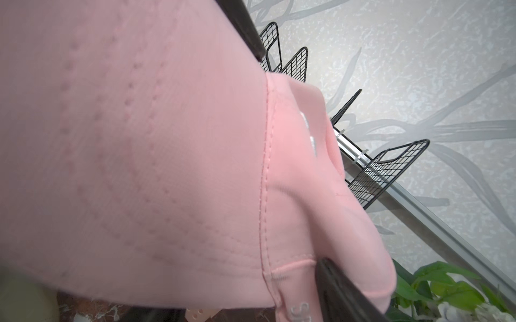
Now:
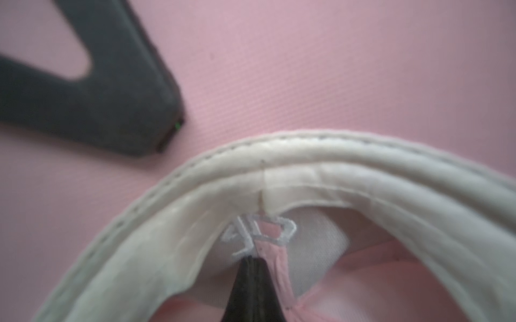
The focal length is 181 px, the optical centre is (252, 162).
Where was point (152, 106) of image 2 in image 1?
moved
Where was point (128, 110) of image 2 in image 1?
moved
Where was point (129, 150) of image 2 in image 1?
moved
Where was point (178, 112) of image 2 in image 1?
moved
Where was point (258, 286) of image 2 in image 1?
moved
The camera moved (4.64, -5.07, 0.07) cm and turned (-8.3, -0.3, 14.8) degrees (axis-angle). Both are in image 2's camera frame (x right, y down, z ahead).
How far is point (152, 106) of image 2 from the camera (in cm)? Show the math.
In image 1: it moved, so can't triangulate
Depth by eye ≈ 5.1 cm
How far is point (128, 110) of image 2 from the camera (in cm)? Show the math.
In image 1: it moved, so can't triangulate
Depth by eye ≈ 5.0 cm
